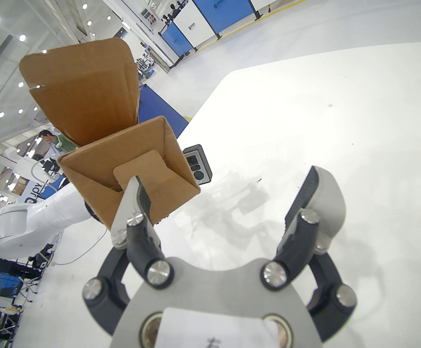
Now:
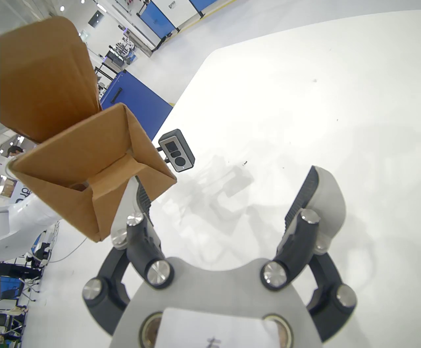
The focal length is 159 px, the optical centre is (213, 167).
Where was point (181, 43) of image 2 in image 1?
[198, 61]
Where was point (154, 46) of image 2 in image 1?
[172, 63]
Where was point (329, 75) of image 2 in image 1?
[344, 102]
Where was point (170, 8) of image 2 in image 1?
[189, 29]
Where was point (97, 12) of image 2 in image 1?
[121, 29]
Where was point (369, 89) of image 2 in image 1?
[383, 118]
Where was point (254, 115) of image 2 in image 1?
[270, 135]
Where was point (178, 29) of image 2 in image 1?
[196, 48]
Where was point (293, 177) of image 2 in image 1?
hidden
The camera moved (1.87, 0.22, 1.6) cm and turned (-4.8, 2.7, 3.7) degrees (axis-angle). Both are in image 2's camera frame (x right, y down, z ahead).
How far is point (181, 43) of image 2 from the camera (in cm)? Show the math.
In image 1: (198, 61)
Lens distortion: too large to triangulate
Depth ≈ 379.6 cm
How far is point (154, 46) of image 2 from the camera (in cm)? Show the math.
In image 1: (172, 63)
Lens distortion: too large to triangulate
Depth ≈ 499.1 cm
